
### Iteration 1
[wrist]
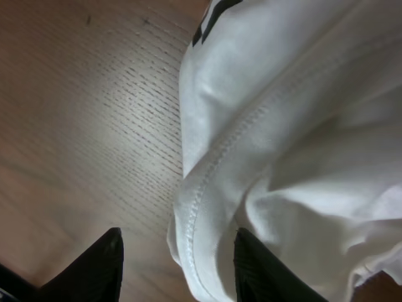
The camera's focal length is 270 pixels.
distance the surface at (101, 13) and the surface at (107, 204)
~155 mm
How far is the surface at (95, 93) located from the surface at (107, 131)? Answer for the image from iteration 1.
~29 mm
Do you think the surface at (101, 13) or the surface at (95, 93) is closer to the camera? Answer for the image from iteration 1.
The surface at (101, 13)

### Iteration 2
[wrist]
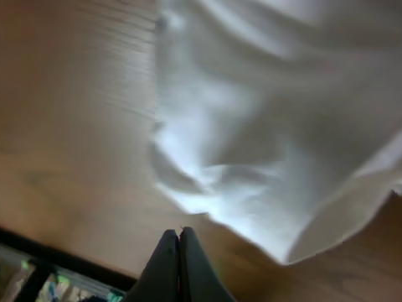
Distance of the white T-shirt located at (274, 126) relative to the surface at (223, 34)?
~58 mm

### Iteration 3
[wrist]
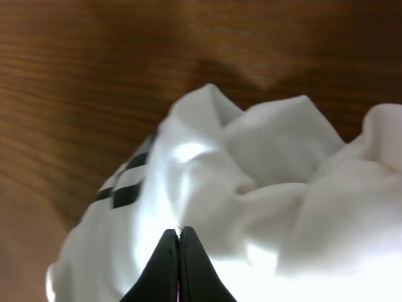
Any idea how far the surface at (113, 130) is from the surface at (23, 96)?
~84 mm
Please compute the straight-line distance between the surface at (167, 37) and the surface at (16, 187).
~177 mm
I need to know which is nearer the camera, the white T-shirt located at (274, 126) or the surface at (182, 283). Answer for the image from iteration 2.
The surface at (182, 283)
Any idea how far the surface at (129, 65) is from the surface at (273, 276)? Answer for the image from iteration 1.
~152 mm

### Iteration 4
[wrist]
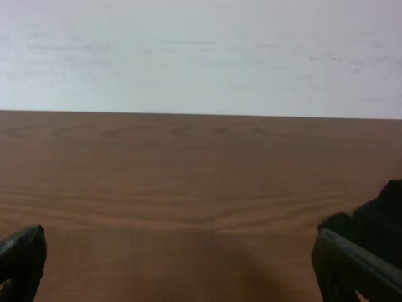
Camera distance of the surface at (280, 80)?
~586 mm
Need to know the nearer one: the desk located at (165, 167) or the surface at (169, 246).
The surface at (169, 246)
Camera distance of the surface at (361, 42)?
~556 mm
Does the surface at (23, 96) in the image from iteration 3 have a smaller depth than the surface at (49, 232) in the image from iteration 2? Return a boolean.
True
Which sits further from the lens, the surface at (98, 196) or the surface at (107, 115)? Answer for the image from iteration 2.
The surface at (98, 196)
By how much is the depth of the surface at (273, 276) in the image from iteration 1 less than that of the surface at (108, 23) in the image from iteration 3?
96 mm
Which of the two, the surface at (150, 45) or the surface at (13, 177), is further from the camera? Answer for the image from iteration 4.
The surface at (150, 45)
